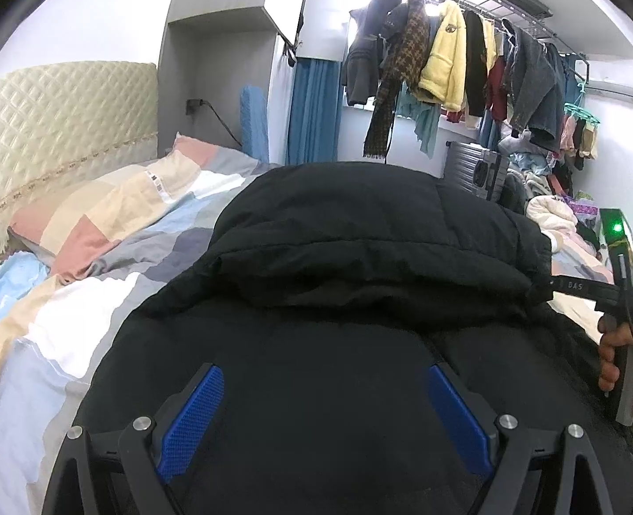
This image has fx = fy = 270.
Q: Locate a big black padded jacket and estimate the distance from the camera (inches).
A: (353, 334), 9.4 inches
Q: Is the gap between the camera and the spot at pixel (302, 91) smaller than 40 inches? Reply YES or NO.
A: NO
